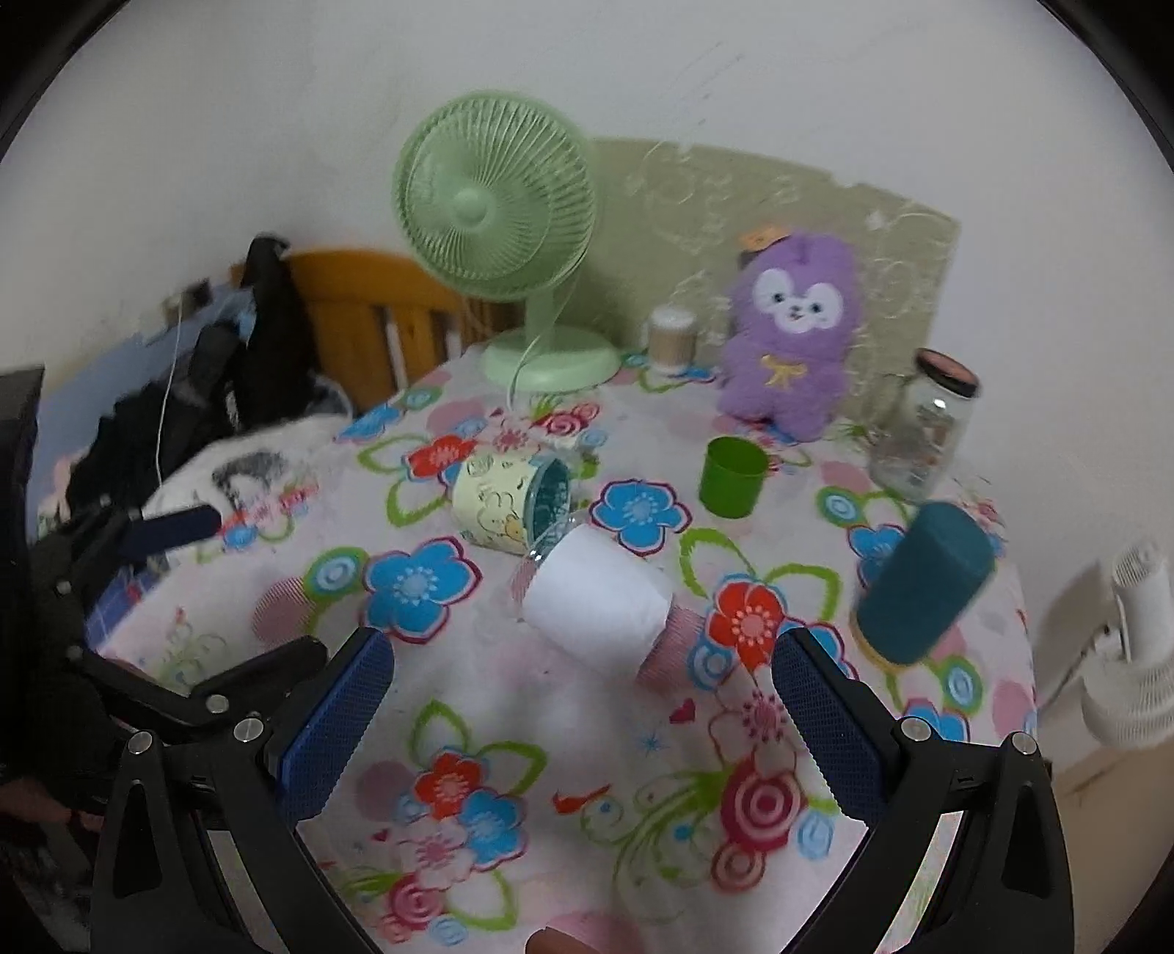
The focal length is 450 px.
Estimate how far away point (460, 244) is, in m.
0.360
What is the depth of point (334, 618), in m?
0.266
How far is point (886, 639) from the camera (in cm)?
23.2
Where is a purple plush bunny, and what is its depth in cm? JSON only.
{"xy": [797, 303], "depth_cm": 37.8}
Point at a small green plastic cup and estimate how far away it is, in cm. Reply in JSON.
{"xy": [735, 465], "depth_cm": 35.1}
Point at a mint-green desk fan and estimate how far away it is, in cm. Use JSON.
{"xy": [495, 183], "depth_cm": 31.0}
